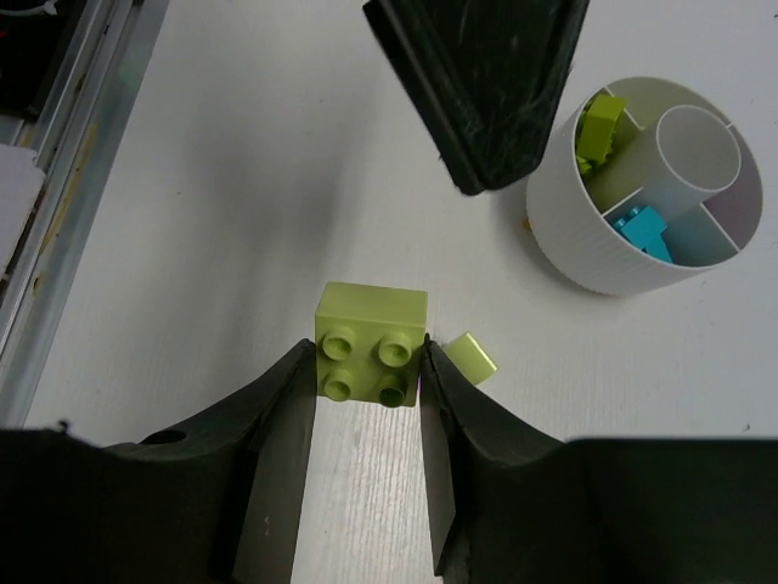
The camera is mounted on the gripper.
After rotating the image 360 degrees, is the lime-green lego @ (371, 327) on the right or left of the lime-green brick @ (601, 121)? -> left
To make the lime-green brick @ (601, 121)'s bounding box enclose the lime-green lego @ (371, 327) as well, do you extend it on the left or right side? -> left
